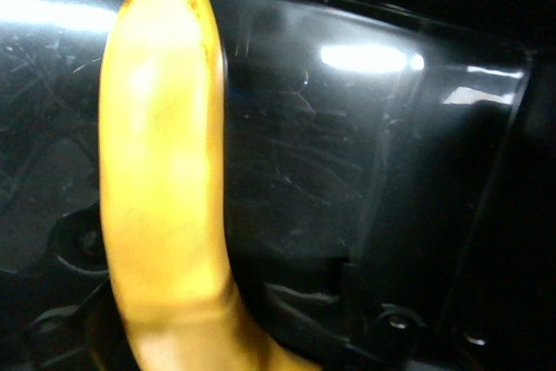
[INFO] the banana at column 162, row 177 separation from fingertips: 90 mm
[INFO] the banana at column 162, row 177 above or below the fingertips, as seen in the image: above
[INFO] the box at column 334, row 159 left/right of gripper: right
